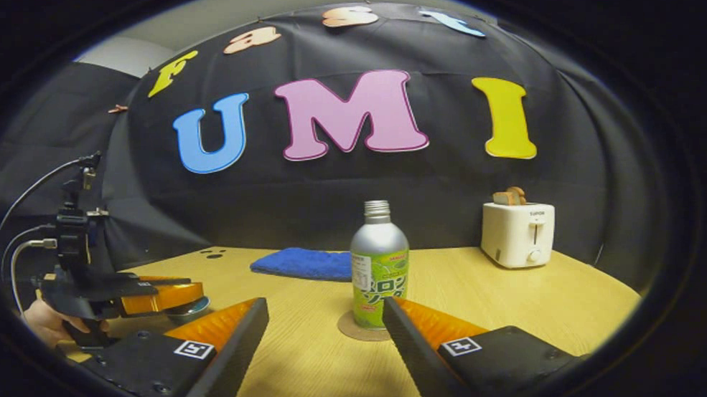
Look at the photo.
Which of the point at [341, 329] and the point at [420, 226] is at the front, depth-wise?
The closer one is the point at [341, 329].
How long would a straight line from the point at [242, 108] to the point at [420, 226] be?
About 61.2cm apart.
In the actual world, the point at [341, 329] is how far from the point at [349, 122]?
About 47.9cm.
